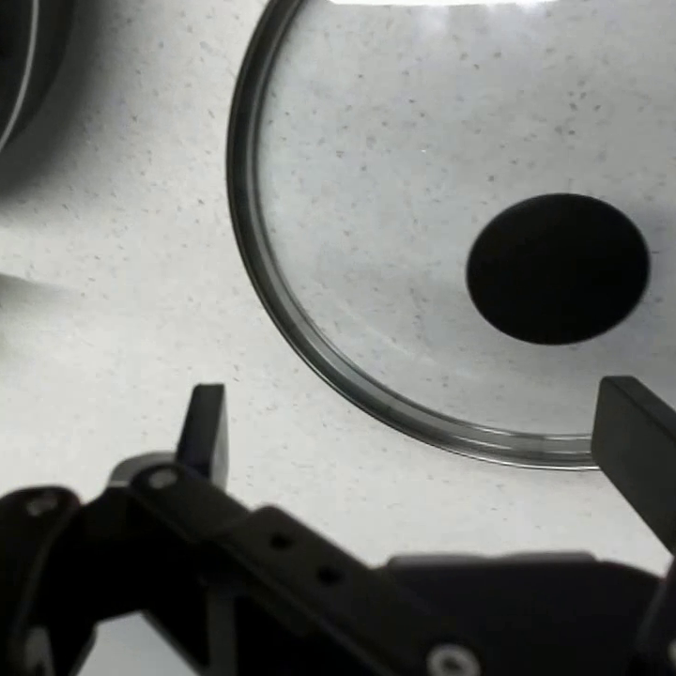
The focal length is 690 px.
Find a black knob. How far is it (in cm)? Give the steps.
Location: (558, 268)
Endpoints: (557, 193), (557, 345)
Apparent span = 345 - 193 = 152 px
Actual span: about 5.5 cm
Distance = focal length * actual span / apparent span = 690 * 5.5 / 152 = 25.0 cm
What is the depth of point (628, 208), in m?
0.281
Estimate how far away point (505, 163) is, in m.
0.286
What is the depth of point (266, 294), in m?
0.346
